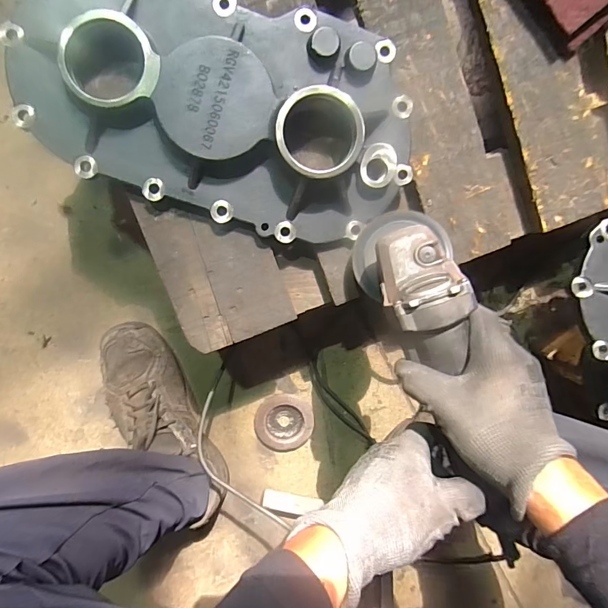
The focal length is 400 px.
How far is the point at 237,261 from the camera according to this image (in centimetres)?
42.7

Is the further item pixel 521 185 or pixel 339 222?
pixel 521 185

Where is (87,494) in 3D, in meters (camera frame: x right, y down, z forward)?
(-0.188, 0.164, 0.334)

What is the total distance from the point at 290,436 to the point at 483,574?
0.405 metres

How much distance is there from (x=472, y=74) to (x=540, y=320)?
377 millimetres

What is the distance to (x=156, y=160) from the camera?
38.6 cm

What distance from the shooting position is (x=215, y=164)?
0.393 meters

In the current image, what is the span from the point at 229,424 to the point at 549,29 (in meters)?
0.623

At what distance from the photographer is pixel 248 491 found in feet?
2.014

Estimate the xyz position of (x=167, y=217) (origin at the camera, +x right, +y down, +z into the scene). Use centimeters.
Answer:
(-14.7, -9.2, 41.0)

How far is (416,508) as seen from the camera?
29.0 centimetres

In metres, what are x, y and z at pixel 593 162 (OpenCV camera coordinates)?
(0.322, -0.160, 0.471)

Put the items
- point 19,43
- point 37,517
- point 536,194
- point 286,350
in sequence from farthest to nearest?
point 286,350, point 536,194, point 19,43, point 37,517

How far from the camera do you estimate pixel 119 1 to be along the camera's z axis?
355 mm

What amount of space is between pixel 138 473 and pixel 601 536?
389 millimetres

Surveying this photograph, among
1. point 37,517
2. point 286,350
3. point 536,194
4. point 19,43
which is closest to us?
point 37,517

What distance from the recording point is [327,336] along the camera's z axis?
601mm

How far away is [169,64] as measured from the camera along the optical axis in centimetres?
35.7

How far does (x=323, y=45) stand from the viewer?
0.387m

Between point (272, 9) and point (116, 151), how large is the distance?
8.45 inches

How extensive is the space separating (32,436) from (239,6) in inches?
24.29

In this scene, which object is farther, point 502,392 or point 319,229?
point 319,229

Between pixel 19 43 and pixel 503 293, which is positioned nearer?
pixel 19 43
